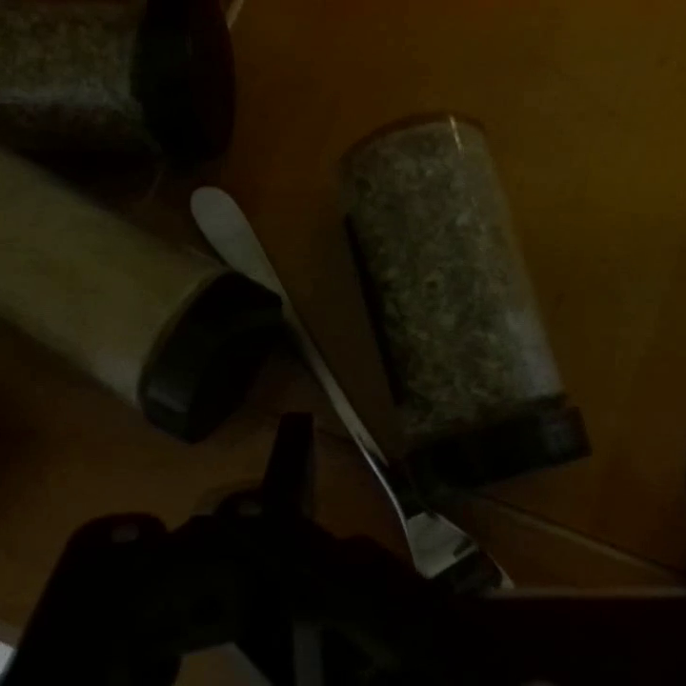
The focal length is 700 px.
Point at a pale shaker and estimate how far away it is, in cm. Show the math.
Position in the image: (56, 272)
Opposite edges: (45, 345), (124, 218)
Size in the image = √((124 - 45)² + (345 - 218)²) = 150 px
True size ≈ 3.7 cm
Distance = focal length · true size / size in the image = 700 · 3.7 / 150 = 17.3 cm
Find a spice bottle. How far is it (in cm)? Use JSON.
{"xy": [453, 275], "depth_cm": 16.5}
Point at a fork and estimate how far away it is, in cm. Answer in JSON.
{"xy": [300, 324], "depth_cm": 19.8}
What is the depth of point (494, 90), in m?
0.211
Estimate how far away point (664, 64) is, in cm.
20.9
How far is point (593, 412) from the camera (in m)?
0.193
